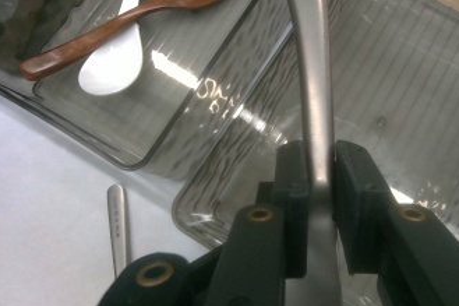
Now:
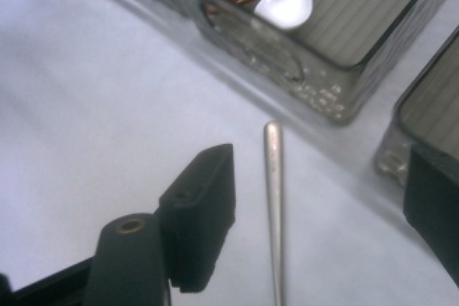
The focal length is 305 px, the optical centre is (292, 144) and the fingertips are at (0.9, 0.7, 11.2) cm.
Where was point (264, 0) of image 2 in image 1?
[90, 60]
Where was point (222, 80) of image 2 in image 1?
[61, 144]
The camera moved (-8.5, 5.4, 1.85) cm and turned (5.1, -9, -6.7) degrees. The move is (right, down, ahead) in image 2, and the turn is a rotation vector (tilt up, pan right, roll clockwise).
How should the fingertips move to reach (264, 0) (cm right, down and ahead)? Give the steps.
In image 1: (90, 60)
Lens distortion: small
Without the rotation = (90, 60) rotated by (-5.1, 9, 6.7) degrees = (164, 76)
Shift in x = 164 - 264 = -100 px
Pixels from centre = 164 - 292 = -128 px
Depth = (focal length * move right - pixels from centre * move ahead) / shift = (305 * (-8.5) - (-128) * 1.85) / (-100) = (-2592.5 - (-236.8)) / (-100) = -2355.7 / (-100) = 23.6 cm
Right of the camera = (x - centre x) * depth / focal length = (264 - 292) * 23.6 / 305 = -2.2 cm
Down from the camera = (y - centre y) * depth / focal length = (0 - 144) * 23.6 / 305 = -11.1 cm
Offset = (right, down, depth) - fingertips = (-2.2, -11.1, 23.6) - (0.9, 0.7, 11.2) = (-3.1, -11.8, 12.4) cm
Between the fingers? no
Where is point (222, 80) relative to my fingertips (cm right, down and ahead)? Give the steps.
In image 1: (61, 144)
Lens distortion: small
Without the rotation = (61, 144) rotated by (-5.1, 9, 6.7) degrees = (129, 148)
Shift in x = 129 - 222 = -93 px
Pixels from centre = 129 - 292 = -163 px
Depth = (focal length * move right - pixels from centre * move ahead) / shift = (305 * (-8.5) - (-163) * 1.85) / (-93) = (-2592.5 - (-301.55)) / (-93) = -2290.95 / (-93) = 24.6 cm
Right of the camera = (x - centre x) * depth / focal length = (222 - 292) * 24.6 / 305 = -5.6 cm
Down from the camera = (y - centre y) * depth / focal length = (80 - 144) * 24.6 / 305 = -5.2 cm
Offset = (right, down, depth) - fingertips = (-5.6, -5.2, 24.6) - (0.9, 0.7, 11.2) = (-6.5, -5.9, 13.4) cm
Between the fingers? no
